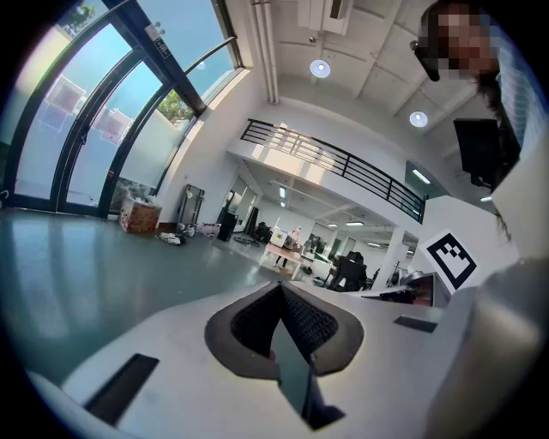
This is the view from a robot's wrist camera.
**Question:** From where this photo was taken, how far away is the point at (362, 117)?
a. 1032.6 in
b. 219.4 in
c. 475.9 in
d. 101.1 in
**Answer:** d

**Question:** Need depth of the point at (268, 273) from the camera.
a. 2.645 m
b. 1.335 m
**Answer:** a

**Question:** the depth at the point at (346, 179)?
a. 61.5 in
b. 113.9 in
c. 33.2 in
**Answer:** b

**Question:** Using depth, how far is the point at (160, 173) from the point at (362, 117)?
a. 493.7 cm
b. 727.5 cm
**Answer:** a

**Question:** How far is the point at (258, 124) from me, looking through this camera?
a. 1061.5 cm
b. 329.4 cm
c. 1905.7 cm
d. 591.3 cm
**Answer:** b

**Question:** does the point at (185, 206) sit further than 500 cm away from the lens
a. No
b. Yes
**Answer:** a

